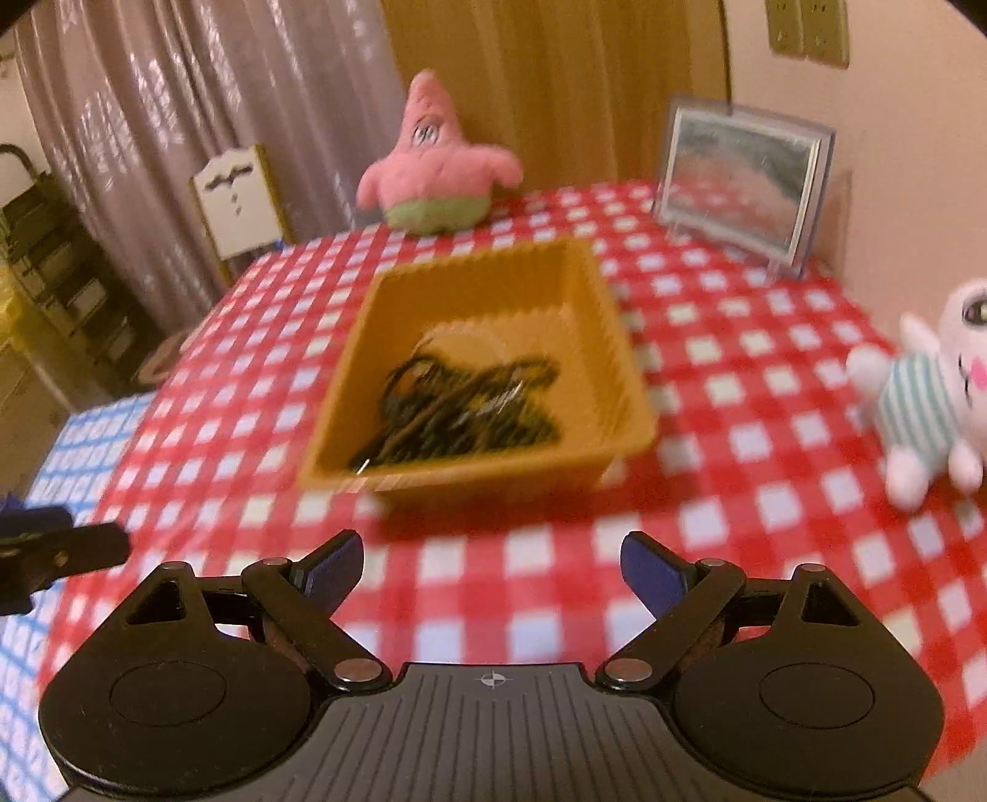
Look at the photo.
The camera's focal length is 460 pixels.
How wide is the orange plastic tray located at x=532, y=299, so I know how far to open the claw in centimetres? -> 21.5 cm
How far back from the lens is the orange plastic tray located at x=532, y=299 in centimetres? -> 44.3 cm
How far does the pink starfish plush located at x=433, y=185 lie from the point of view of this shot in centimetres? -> 55.1 cm
